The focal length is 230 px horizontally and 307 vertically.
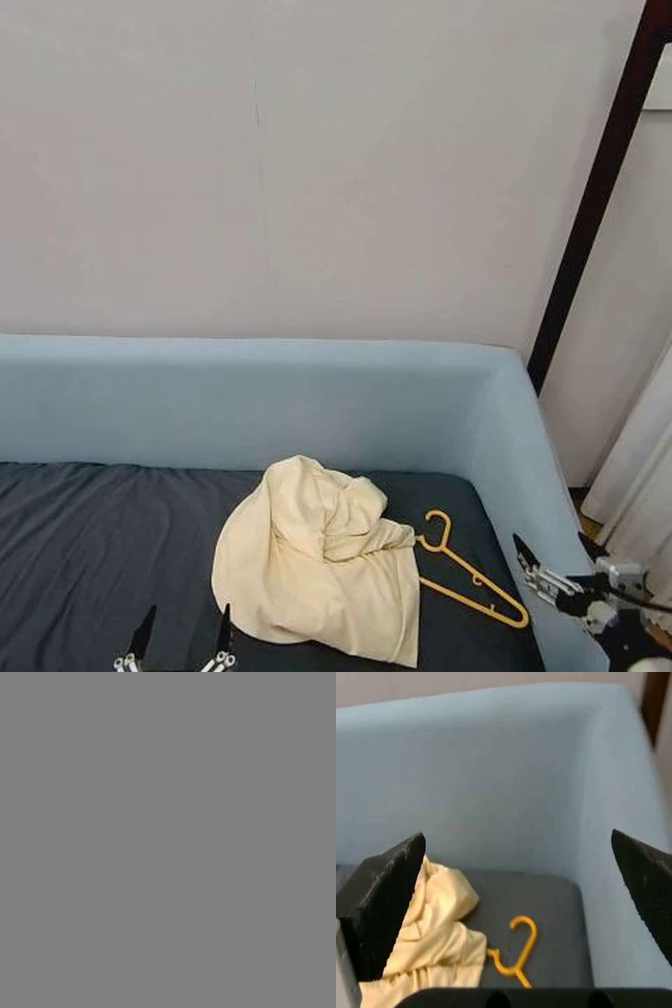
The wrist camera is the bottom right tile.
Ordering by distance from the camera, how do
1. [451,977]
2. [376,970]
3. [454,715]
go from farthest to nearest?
1. [454,715]
2. [451,977]
3. [376,970]

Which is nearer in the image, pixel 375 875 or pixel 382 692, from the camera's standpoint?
pixel 375 875

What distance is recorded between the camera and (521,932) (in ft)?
1.710

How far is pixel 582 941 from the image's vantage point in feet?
1.649

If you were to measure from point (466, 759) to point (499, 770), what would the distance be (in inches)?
3.63

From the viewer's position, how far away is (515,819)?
639mm

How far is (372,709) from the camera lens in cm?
64.7

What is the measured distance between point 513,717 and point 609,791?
0.270 m

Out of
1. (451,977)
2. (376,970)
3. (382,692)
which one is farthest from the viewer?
(382,692)

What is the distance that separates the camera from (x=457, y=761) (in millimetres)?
609

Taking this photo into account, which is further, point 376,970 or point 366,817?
point 366,817

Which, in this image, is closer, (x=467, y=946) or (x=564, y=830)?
(x=467, y=946)

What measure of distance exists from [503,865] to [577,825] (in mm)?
244

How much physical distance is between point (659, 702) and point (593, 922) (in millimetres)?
364

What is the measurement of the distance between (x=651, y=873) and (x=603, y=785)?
37.1cm

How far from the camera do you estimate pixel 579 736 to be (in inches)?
21.08

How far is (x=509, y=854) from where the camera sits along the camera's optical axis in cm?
68.5

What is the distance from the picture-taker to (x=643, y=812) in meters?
0.337

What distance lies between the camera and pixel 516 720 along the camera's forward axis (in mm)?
550

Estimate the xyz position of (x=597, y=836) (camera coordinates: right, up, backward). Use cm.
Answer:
(17.9, 0.5, -44.1)

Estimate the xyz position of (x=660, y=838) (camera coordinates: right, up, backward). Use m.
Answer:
(0.207, 0.002, -0.304)

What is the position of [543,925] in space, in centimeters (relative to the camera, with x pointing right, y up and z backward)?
(9.1, -15.0, -53.8)

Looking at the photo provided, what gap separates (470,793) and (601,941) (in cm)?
42.3
